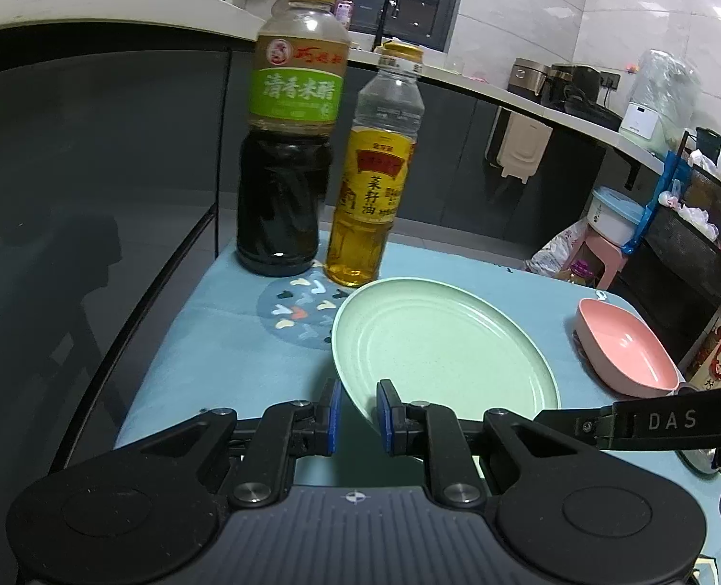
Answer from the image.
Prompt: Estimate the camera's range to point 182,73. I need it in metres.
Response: Point 182,73 sits about 0.340m away.

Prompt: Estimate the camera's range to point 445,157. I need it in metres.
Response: Point 445,157 sits about 1.342m away.

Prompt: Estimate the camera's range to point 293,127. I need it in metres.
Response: Point 293,127 sits about 0.240m away.

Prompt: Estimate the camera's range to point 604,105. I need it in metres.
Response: Point 604,105 sits about 1.242m away.

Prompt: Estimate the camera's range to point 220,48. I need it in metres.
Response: Point 220,48 sits about 0.422m away.

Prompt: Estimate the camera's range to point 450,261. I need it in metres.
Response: Point 450,261 sits about 0.403m away.

